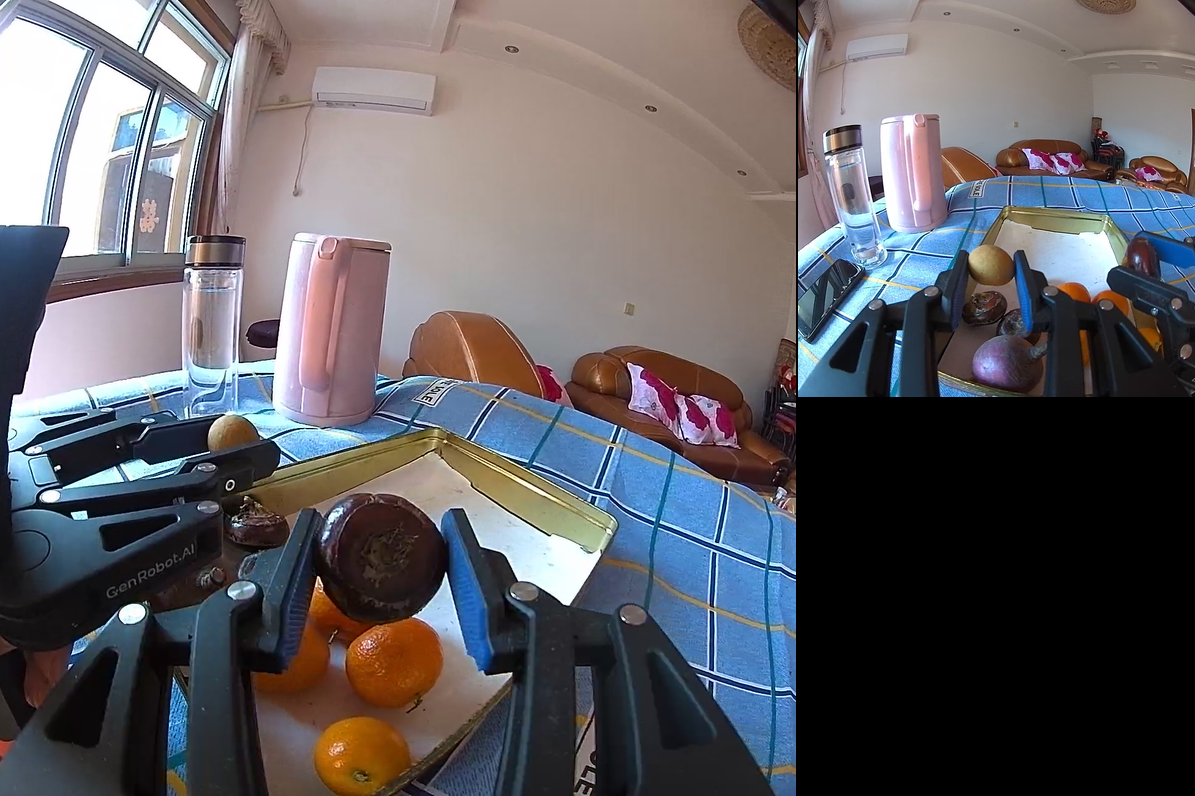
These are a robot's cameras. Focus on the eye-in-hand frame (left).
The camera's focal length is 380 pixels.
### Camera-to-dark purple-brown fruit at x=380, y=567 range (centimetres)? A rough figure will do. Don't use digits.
ten centimetres

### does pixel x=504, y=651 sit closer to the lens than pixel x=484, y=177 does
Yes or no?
yes

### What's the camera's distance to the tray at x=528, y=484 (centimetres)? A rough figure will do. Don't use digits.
thirty centimetres

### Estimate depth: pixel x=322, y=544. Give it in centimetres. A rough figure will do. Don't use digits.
ten centimetres

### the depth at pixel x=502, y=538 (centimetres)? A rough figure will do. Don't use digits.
twenty-eight centimetres

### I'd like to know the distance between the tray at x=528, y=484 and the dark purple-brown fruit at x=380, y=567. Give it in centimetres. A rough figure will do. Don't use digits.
twenty-four centimetres

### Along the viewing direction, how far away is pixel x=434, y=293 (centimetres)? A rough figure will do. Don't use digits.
two hundred forty-five centimetres

